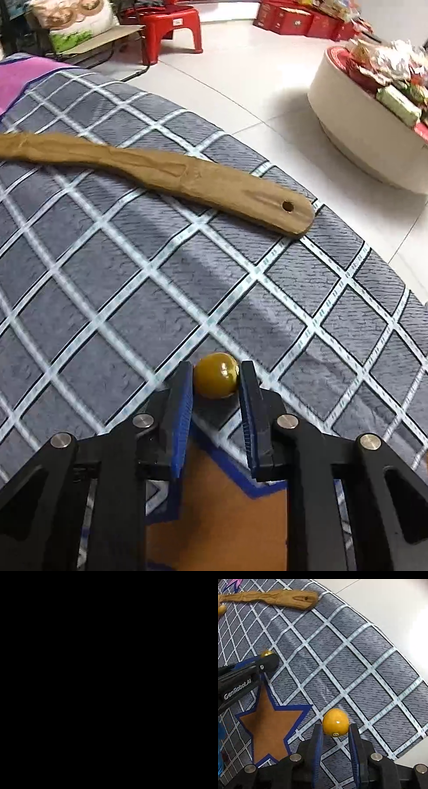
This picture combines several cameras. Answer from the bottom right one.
distance camera to the orange felt star at column 269, row 722: 20.5 centimetres
the small glossy yellow round fruit at column 335, row 722 z-depth: 11.5 centimetres
the surface at column 331, row 660 distance from lens: 17.3 centimetres
